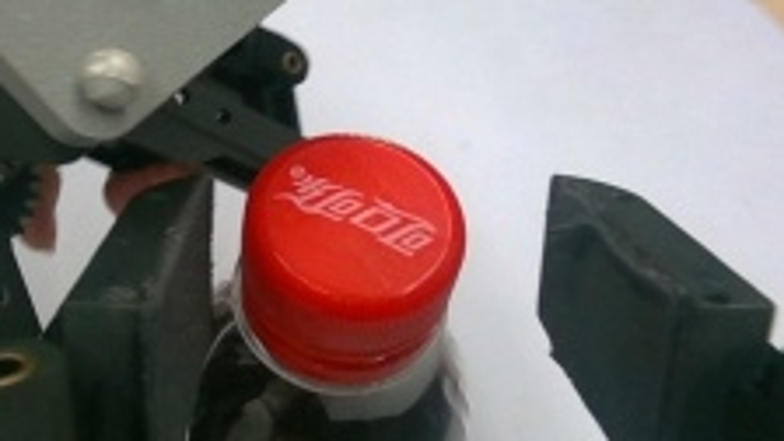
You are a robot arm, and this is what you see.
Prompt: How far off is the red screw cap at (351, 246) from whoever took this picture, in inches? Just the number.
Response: 3.4

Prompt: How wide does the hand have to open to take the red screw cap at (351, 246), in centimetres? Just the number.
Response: 2.5

